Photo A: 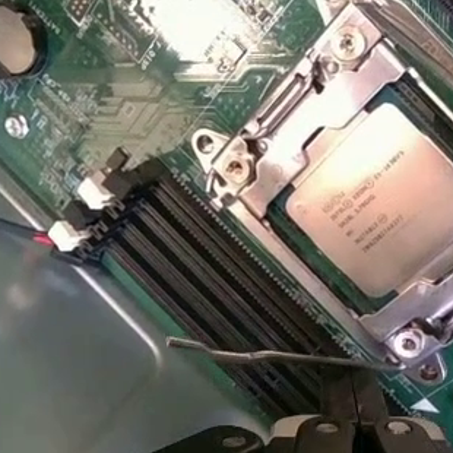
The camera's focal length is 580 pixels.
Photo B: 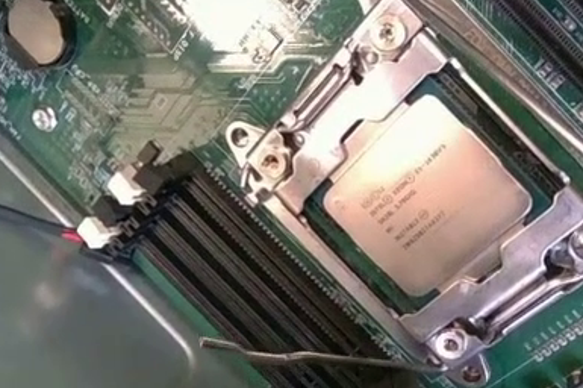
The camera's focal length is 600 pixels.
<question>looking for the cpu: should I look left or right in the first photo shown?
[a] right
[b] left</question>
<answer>a</answer>
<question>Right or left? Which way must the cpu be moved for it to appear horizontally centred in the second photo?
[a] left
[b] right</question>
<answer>a</answer>
